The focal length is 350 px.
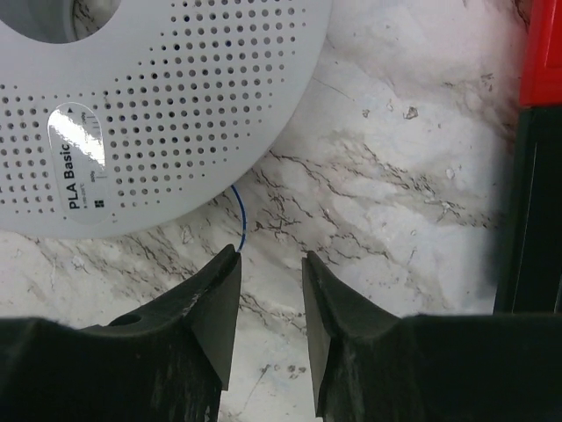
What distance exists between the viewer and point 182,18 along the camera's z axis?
12.0cm

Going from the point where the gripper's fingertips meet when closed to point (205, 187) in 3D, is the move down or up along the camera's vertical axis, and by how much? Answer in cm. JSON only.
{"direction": "up", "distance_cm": 2.9}

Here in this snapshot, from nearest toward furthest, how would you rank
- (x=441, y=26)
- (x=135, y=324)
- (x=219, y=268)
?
(x=135, y=324)
(x=219, y=268)
(x=441, y=26)

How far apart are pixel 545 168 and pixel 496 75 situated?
0.06 m

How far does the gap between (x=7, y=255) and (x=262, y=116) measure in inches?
7.37

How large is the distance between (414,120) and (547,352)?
0.18 metres

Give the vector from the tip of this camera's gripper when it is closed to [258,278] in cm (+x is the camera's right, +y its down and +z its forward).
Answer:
(-0.9, 2.0, 5.9)

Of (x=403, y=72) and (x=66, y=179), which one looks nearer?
(x=66, y=179)

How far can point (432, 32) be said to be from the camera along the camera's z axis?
0.18m

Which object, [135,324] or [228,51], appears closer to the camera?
[135,324]

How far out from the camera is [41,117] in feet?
0.41

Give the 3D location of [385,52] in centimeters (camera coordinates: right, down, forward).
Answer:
(5.5, -8.7, 18.5)

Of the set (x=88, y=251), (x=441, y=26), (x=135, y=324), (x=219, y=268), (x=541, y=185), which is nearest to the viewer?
(x=135, y=324)

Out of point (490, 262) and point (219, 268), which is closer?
point (219, 268)

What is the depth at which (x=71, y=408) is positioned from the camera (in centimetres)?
3.9

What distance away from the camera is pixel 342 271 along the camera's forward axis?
20.8 centimetres

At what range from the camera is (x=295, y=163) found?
0.20 m

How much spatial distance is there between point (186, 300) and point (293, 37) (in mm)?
96

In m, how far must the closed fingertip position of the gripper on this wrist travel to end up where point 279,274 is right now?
0.06

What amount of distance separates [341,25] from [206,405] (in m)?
0.18

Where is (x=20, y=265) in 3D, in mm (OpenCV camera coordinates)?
(-159, 32, 206)

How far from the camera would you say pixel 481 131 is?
0.19 meters

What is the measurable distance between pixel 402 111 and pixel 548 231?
0.307 ft

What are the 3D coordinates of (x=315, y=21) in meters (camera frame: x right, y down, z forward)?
(0.011, -0.067, 0.120)

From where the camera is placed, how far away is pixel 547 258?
0.17 meters

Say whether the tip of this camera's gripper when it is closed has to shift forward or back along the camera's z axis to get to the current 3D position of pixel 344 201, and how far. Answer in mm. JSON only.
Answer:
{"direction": "forward", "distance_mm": 51}

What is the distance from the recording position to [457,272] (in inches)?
8.19
